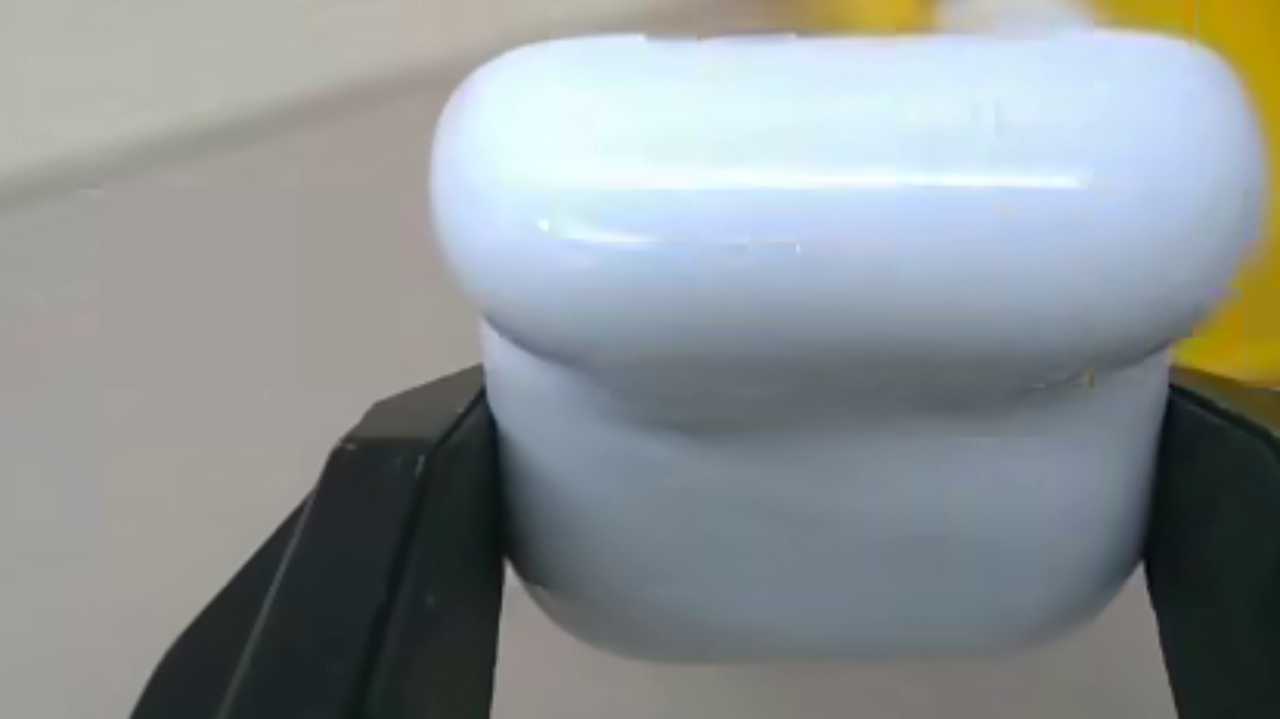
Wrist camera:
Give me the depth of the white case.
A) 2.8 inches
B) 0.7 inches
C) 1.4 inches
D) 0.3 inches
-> A
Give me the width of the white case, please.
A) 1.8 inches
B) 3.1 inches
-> A
